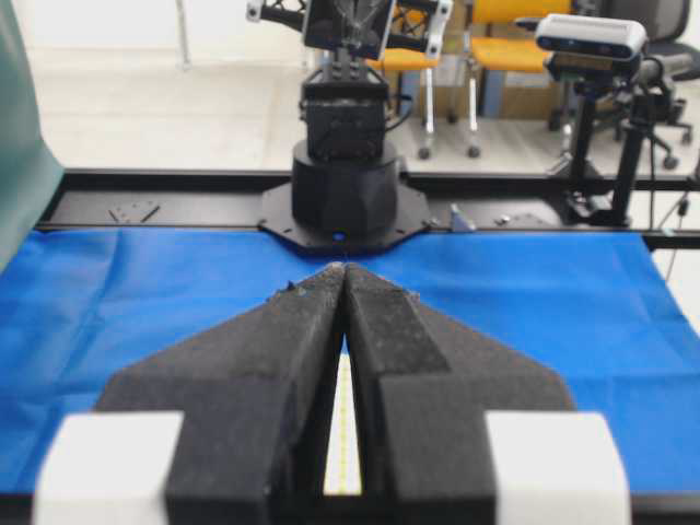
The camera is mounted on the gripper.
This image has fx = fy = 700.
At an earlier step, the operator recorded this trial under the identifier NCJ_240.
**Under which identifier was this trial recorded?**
NCJ_240

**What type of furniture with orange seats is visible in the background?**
There are chairs with orange seats.

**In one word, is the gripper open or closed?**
Closed

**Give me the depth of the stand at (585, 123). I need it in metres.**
0.868

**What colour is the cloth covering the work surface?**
Blue

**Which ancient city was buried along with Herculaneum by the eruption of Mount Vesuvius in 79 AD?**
Pompeii

